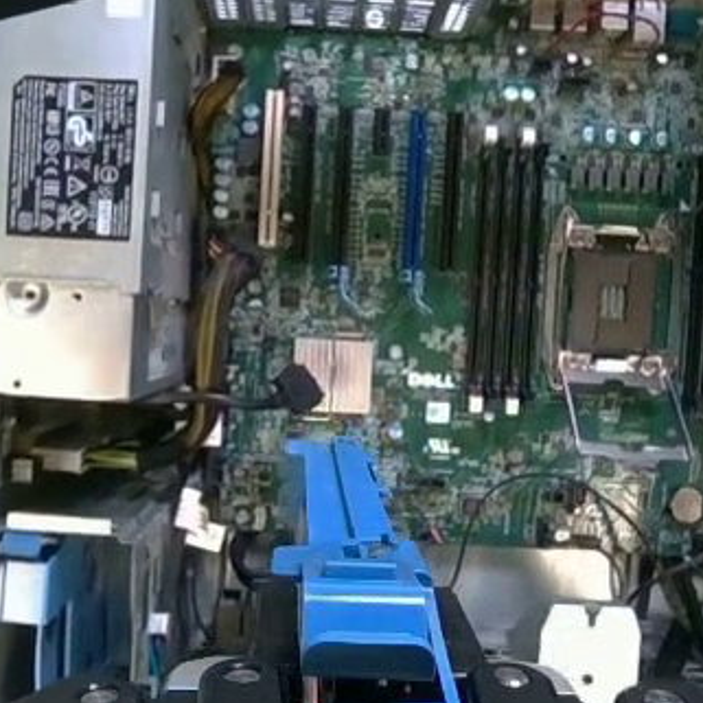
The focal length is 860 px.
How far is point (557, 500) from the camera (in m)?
0.487
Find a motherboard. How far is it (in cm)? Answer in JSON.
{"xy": [513, 224], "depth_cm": 48.7}
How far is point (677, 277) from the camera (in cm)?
48.9
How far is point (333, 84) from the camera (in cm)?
48.9
